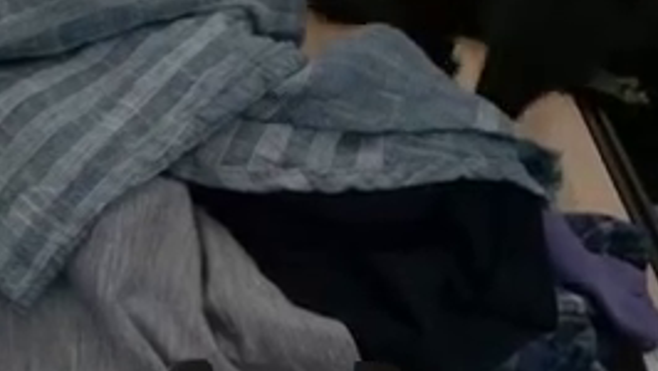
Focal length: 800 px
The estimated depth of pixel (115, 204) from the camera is 22.1 cm.
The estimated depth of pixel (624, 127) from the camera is 68.6 cm.
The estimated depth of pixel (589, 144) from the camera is 57.8 cm.
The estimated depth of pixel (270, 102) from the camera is 25.3 cm.
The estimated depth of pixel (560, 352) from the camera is 28.9 cm.
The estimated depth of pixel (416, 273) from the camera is 25.9 cm.
